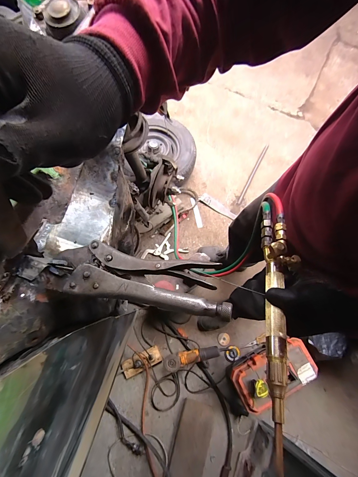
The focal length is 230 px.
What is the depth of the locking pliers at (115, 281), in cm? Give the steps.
Opposite edges: (17, 269), (230, 304)
True span parallel to the image plane ≈ 23.1 cm
Apparent span = √((230 - 17)² + (304 - 269)²) = 216 px
Depth = focal length · true span / apparent span = 230 · 23.1 / 216 = 24.6 cm
